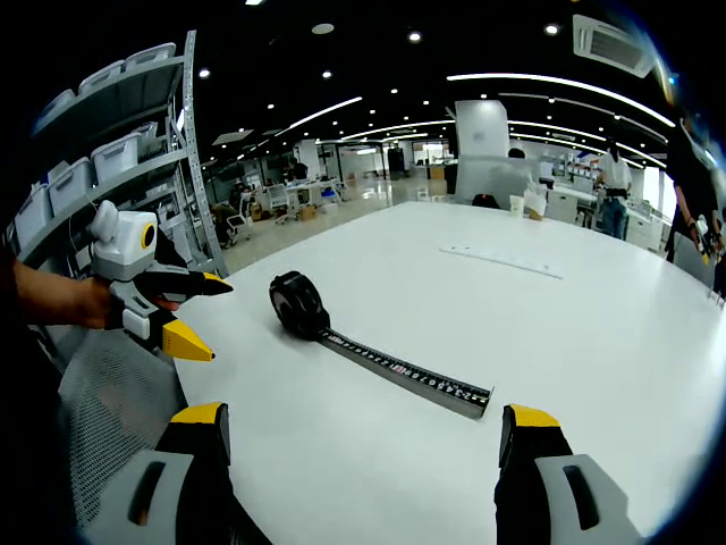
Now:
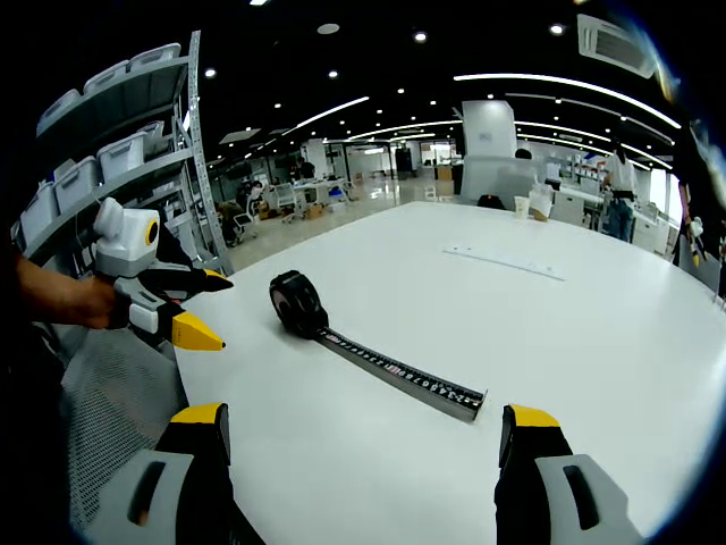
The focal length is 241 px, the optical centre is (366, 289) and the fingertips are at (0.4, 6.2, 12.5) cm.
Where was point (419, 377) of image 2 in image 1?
[425, 376]
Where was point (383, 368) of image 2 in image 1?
[389, 368]
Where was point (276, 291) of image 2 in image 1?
[276, 292]
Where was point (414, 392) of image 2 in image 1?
[420, 390]
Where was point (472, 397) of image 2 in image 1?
[479, 394]
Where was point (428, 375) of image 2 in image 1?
[434, 374]
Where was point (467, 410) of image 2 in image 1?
[475, 407]
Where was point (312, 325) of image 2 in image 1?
[313, 326]
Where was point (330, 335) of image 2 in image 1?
[333, 336]
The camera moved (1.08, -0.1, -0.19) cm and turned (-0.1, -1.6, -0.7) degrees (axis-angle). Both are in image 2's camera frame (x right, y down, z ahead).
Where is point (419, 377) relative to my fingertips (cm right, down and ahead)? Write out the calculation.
Match in image 1: (425, 376)
Lens distortion: small
Without the rotation = (425, 376) rotated by (0.1, 1.6, 0.7) degrees = (431, 377)
Parallax in x = 431 − 419 = 12 px
Pixels from centre = 431 − 366 = 65 px
Depth = (focal length × move right − pixels from centre × move ahead) ÷ parallax = (241 × 1.08 − 65 × (-0.19)) ÷ 12 = (260.28 − (-12.35)) ÷ 12 = 272.63 ÷ 12 = 22.7 cm
Right of the camera ≈ 5.3 cm
Down from the camera ≈ 8.8 cm
From the fingertips = (right, down, depth) − fingertips = (5.3, 8.8, 22.7) − (0.4, 6.2, 12.5) = (4.9, 2.6, 10.2) cm
If I closed now, would that point be between the fingertips? no
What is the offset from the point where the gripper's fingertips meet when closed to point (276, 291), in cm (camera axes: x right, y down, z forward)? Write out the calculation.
Match in image 1: (276, 292)
Lens distortion: small
Without the rotation = (276, 292) rotated by (0.1, 1.6, 0.7) degrees = (284, 291)
Parallax in x = 284 − 276 = 8 px, too small to triangulate
Depth ≈ 32.2 cm
Right of the camera ≈ -12.8 cm
Down from the camera ≈ 0.2 cm
From the fingertips = (right, down, depth) − fingertips = (-12.8, 0.2, 32.2) − (0.4, 6.2, 12.5) = (-13.2, -6.0, 19.7) cm
If I closed now, would that point be between the fingertips? no
